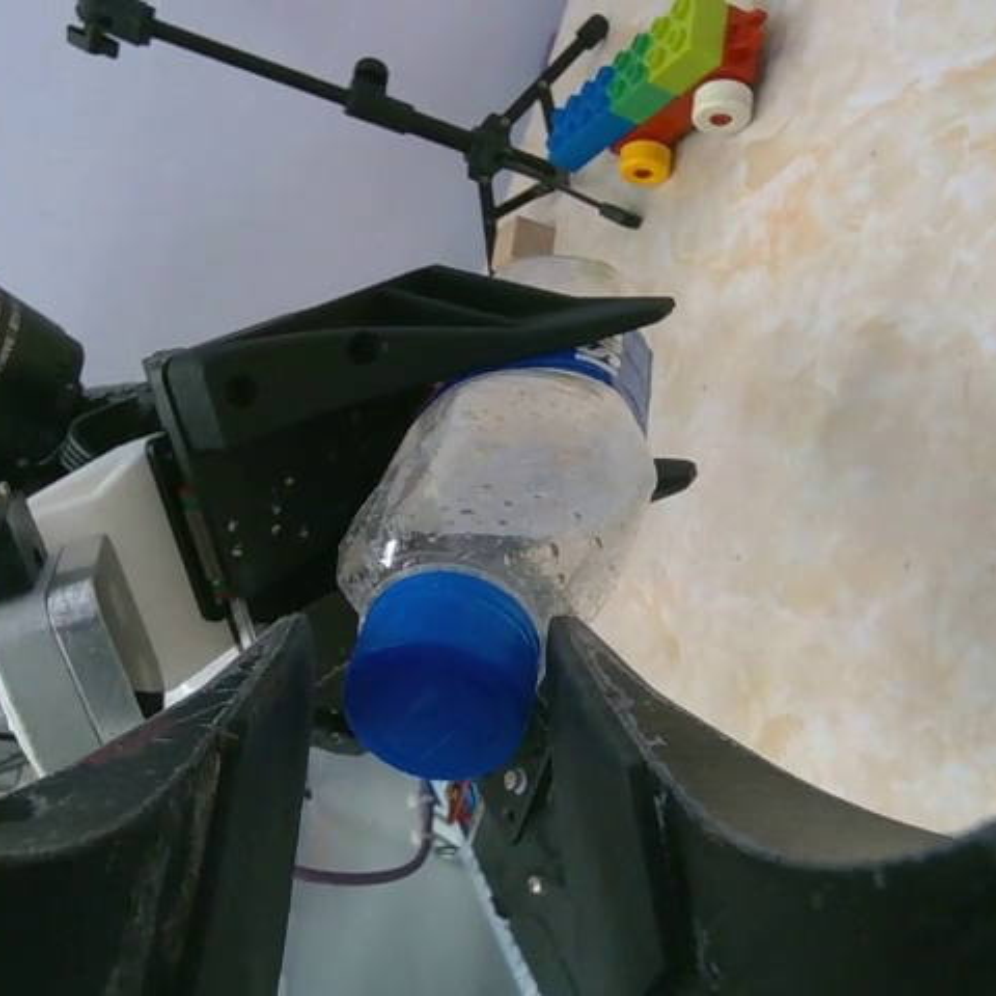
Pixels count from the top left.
- farther from lens, the bottle or the blue cap: the bottle
- the bottle est. width: 5 centimetres
- the blue cap width: 3 centimetres
